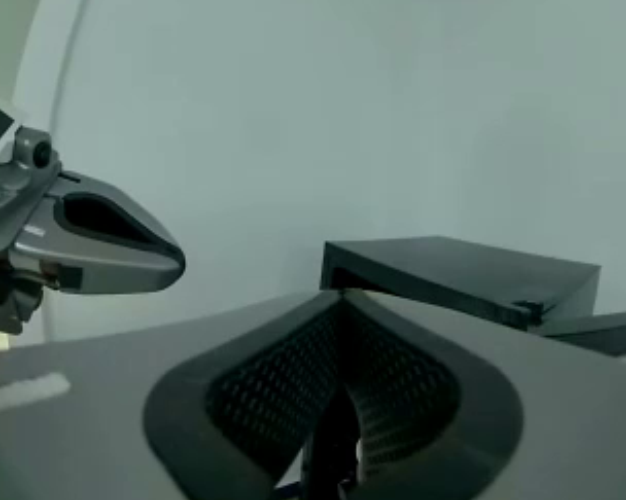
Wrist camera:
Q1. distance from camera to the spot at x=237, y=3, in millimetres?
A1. 606

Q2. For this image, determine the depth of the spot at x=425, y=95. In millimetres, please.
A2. 806

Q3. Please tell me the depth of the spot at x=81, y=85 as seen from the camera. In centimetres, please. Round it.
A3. 53

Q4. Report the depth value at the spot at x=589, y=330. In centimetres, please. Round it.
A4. 23

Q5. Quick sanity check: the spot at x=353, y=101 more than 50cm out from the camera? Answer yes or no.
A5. Yes.

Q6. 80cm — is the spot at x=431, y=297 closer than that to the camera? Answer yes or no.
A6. Yes.

